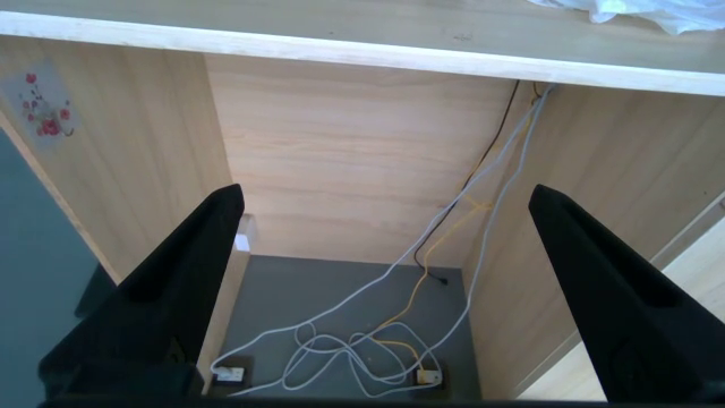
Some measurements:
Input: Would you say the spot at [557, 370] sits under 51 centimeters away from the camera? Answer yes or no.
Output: no
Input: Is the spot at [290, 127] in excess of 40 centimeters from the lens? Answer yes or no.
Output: yes
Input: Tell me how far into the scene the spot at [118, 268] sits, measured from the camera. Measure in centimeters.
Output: 52.1 centimeters
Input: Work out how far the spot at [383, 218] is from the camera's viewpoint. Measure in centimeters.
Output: 116.7 centimeters
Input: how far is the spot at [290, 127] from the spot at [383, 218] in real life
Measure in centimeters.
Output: 40.1 centimeters
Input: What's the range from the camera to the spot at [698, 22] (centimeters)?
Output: 32.4 centimeters
